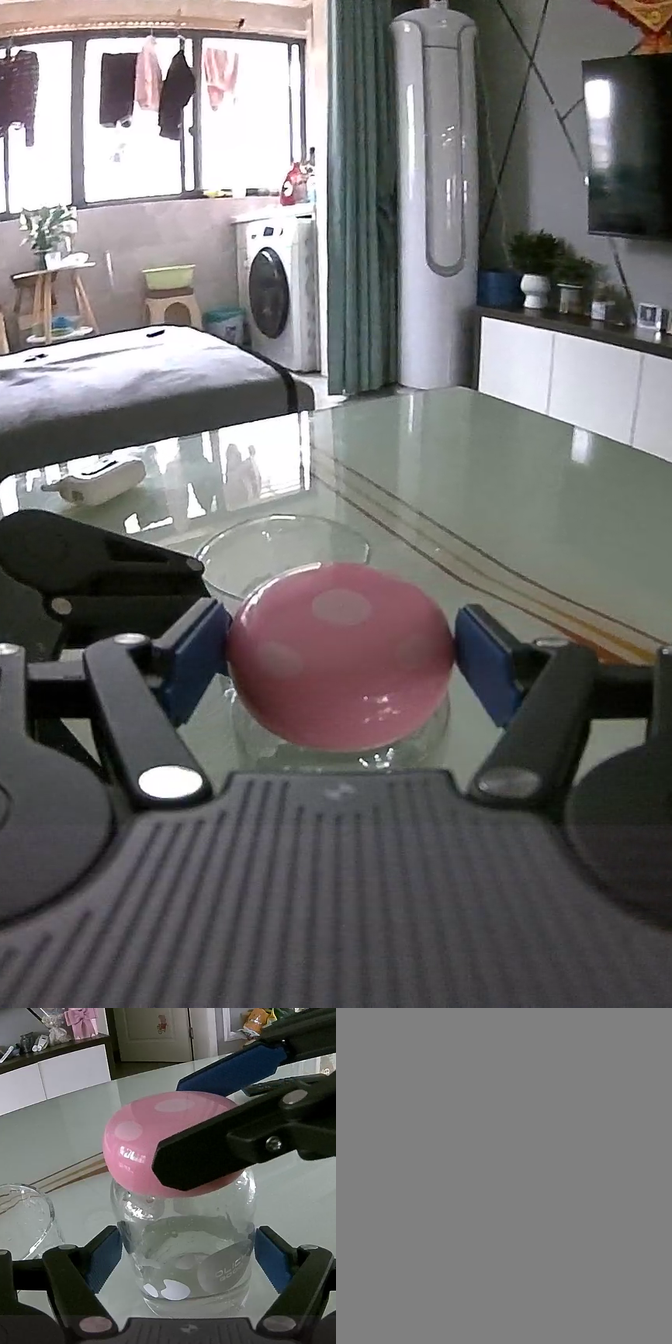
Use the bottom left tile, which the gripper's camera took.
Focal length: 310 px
Input: Find the depth of the table at (x=331, y=1205). Answer in centimetres.
Output: 25.2 centimetres
Input: What distance separates the spot at (x=168, y=1036) from the camera (centimetres)?
Output: 205.7 centimetres
Input: Please tell me whether the spot at (x=24, y=1219) or the spot at (x=24, y=1088) is farther from the camera.
Output: the spot at (x=24, y=1088)
Input: How far are the spot at (x=63, y=1086) and the table at (x=331, y=1205) from each other (centimetres)?
Output: 156.7 centimetres
Input: How far is the spot at (x=24, y=1219) from the spot at (x=162, y=1325) (centimetres)?
Output: 27.5 centimetres
